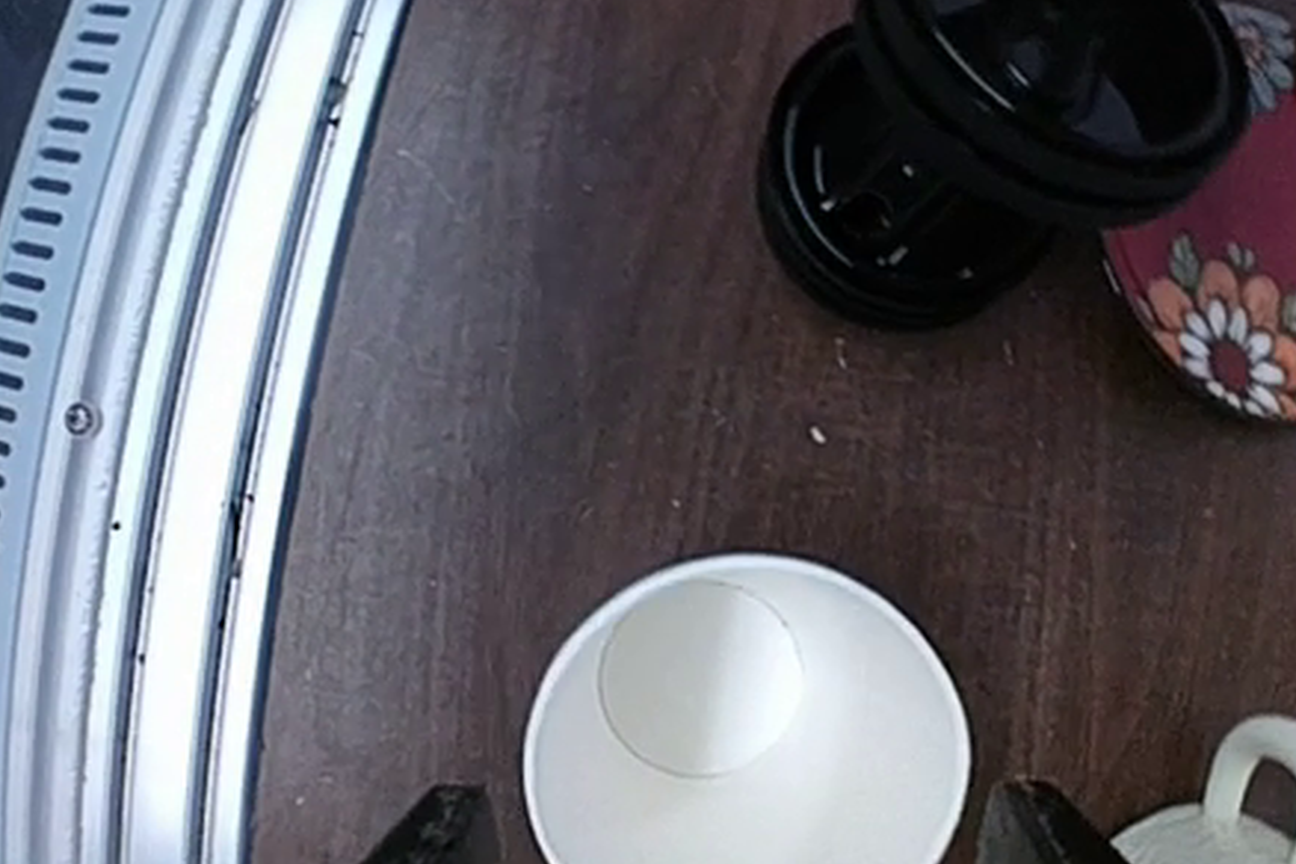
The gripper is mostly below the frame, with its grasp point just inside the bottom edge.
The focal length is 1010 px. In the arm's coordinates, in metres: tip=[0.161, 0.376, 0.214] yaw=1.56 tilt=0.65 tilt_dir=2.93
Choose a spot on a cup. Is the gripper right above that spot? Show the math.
Cup: at (750, 735)
Spot straight below the gripper: (637, 639)
Error right in the picture ≈ 0.033 m
Error up in the picture ≈ -0.031 m
Picture right, in the arm's axes = (cos(yaw), sin(yaw)) = (cos(1.56), sin(1.56)) = (0.011, 1.000)
Picture up, in the arm's axes = (-sin(yaw), cos(yaw)) = (-1.000, 0.011)
Move = error right × picture right + error up × picture up = 0.033 × (0.011, 1.000) + (-0.031) × (-1.000, 0.011) = (0.031, 0.033) m
Target = tip + move = (0.161, 0.376) + (0.031, 0.033) = (0.192, 0.409) m
Length of the move = √(0.031² + 0.033²) = 0.045 m
Lined up (within 0.02 m)? 0.045 ≥ 0.02, so no
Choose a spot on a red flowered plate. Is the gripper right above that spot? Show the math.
Red flowered plate: at (1276, 285)
Spot straight below the gripper: (637, 639)
Error right in the picture ≈ 0.230 m
Error up in the picture ≈ 0.108 m
Picture right, in the arm's axes = (cos(yaw), sin(yaw)) = (cos(1.56), sin(1.56)) = (0.011, 1.000)
Picture up, in the arm's axes = (-sin(yaw), cos(yaw)) = (-1.000, 0.011)
Move = error right × picture right + error up × picture up = 0.230 × (0.011, 1.000) + 0.108 × (-1.000, 0.011) = (-0.105, 0.231) m
Target = tip + move = (0.161, 0.376) + (-0.105, 0.231) = (0.056, 0.607) m
Length of the move = √((-0.105)² + 0.231²) = 0.254 m
Lined up (within 0.02 m)? 0.254 ≥ 0.02, so no
